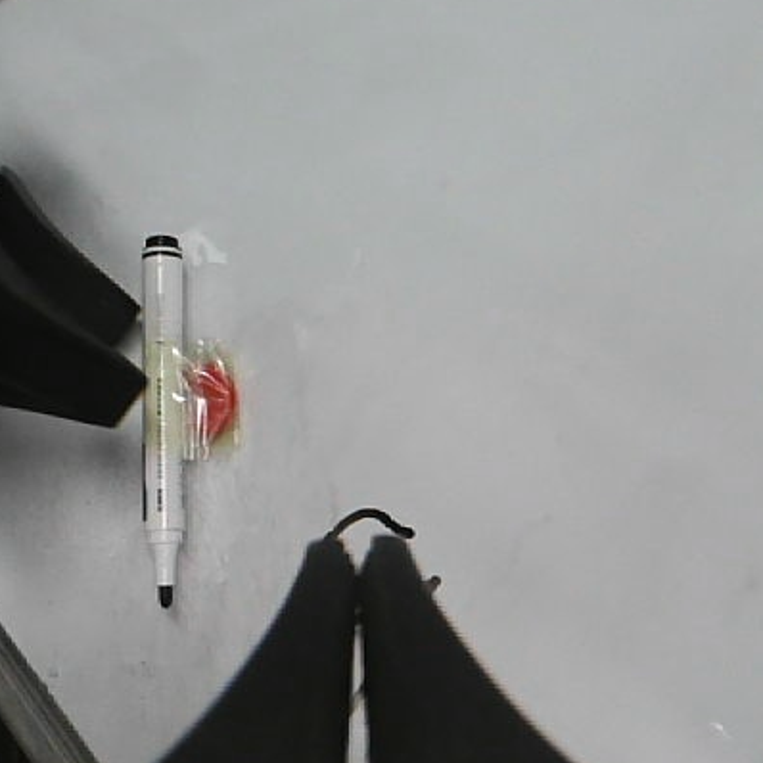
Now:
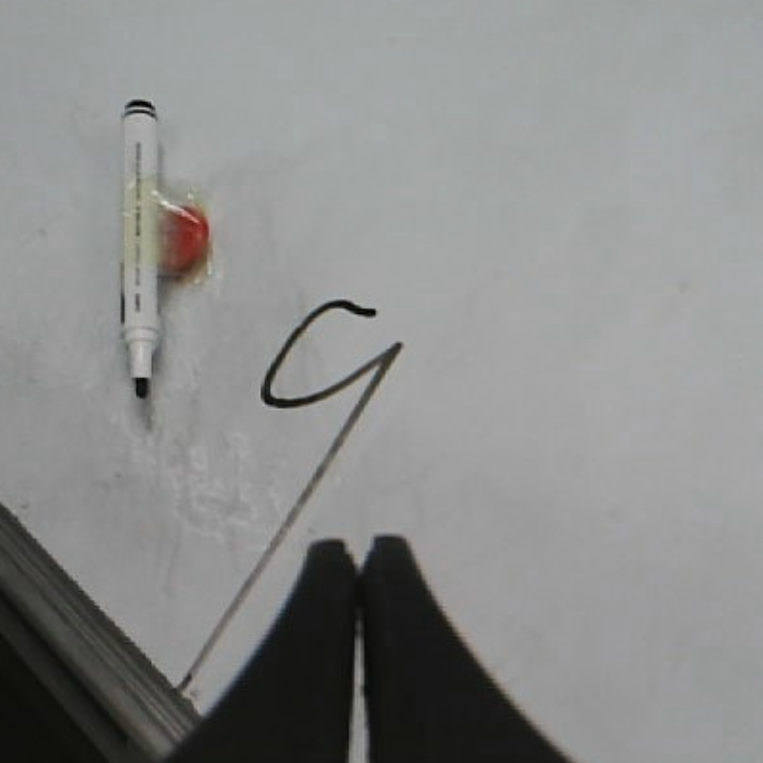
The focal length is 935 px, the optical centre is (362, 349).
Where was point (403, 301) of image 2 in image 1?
[442, 522]
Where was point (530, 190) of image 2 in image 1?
[591, 419]
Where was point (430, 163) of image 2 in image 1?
[481, 360]
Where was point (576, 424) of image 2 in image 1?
[620, 718]
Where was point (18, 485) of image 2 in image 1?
[45, 651]
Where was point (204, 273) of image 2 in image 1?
[231, 442]
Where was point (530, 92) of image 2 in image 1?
[600, 291]
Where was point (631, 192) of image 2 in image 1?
[706, 447]
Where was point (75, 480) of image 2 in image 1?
[102, 658]
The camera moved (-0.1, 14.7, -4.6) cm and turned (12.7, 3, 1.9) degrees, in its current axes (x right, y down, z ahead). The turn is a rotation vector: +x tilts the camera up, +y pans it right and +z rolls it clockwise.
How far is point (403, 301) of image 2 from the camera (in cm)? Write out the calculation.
In image 1: (442, 522)
Lens distortion: small
Corrected for the turn = (442, 522) rotated by (-12.7, -3, -1.9) degrees = (406, 746)
Disparity in y = 746 − 301 = 445 px
Pixels from centre = 746 − 349 = 397 px
Depth = (focal length × move down − pixels from centre × move ahead) / disparity = (935 × 14.7 − 397 × (-4.6)) / 445 = (13744.5 − (-1826.2)) / 445 = 15570.7 / 445 = 35.0 cm
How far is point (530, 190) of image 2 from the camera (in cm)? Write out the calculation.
In image 1: (591, 419)
Lens distortion: small
Corrected for the turn = (591, 419) rotated by (-12.7, -3, -1.9) degrees = (554, 625)
Disparity in y = 625 − 190 = 435 px
Pixels from centre = 625 − 349 = 276 px
Depth = (focal length × move down − pixels from centre × move ahead) / disparity = (935 × 14.7 − 276 × (-4.6)) / 435 = (13744.5 − (-1269.6)) / 435 = 15014.1 / 435 = 34.5 cm
